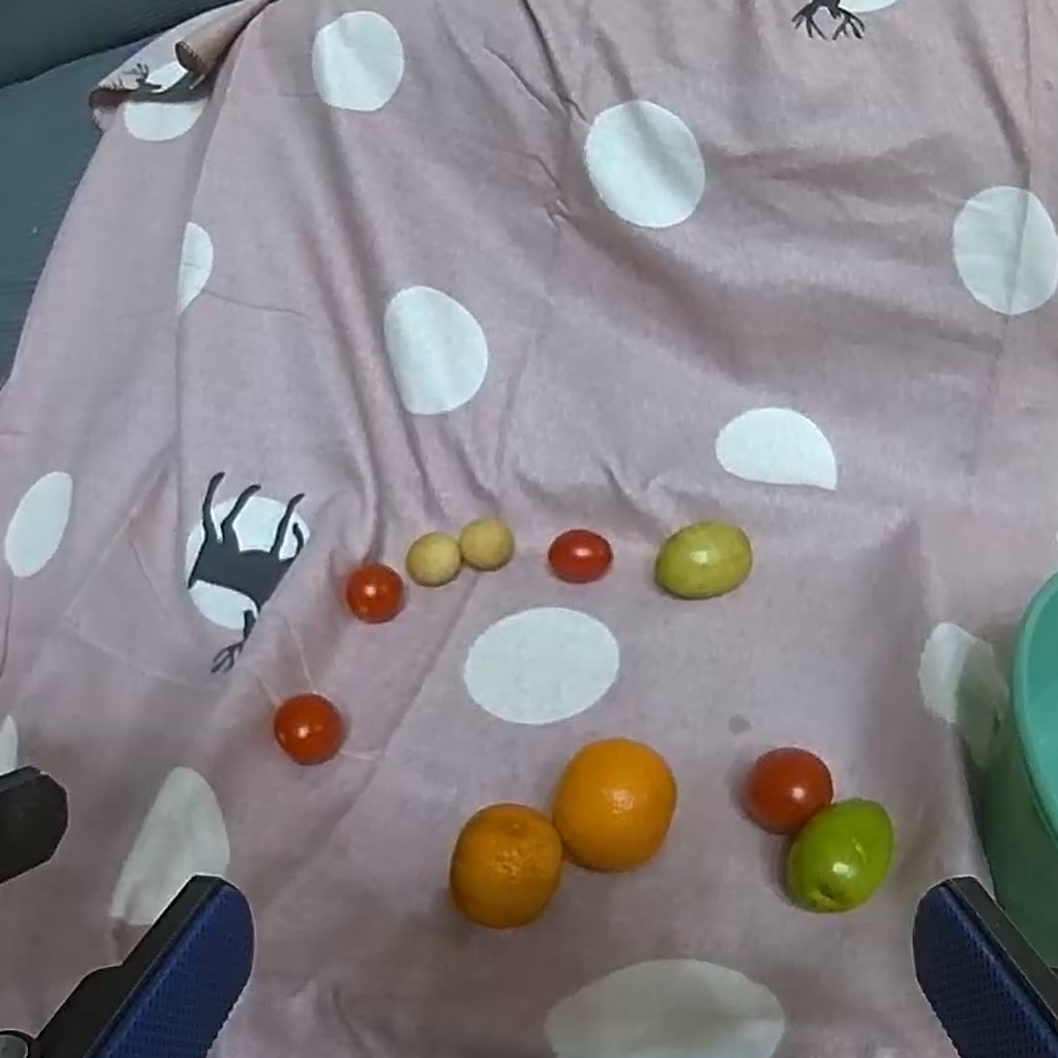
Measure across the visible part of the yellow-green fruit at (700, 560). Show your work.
Actual size ≈ 4.6 cm
Edge pixels: (654, 560), (753, 560)
Apparent size = 753 - 654 = 99 px
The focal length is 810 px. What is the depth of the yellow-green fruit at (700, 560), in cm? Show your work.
Depth = focal length * actual size / apparent size = 810 * 4.6 / 99 = 37.6 cm
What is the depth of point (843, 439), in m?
0.43
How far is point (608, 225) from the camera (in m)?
0.39
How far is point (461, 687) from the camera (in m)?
0.35
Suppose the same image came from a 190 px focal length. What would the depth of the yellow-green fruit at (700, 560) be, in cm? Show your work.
Depth = focal length * actual size / apparent size = 190 * 4.6 / 99 = 8.8 cm
